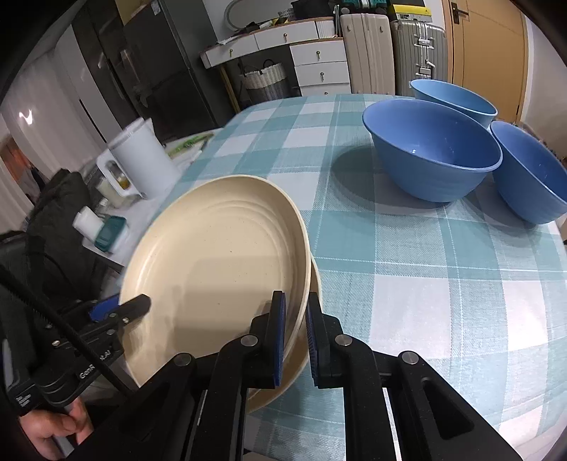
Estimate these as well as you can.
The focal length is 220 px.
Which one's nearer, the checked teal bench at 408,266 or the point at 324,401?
The point at 324,401
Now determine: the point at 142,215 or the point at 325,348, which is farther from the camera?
The point at 142,215
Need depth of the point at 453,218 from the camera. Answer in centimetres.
20.5 centimeters
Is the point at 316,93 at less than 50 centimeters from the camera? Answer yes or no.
No
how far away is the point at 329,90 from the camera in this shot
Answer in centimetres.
120.1 centimeters
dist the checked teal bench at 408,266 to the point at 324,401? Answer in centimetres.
14.5 centimeters
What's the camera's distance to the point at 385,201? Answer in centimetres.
24.0 centimeters
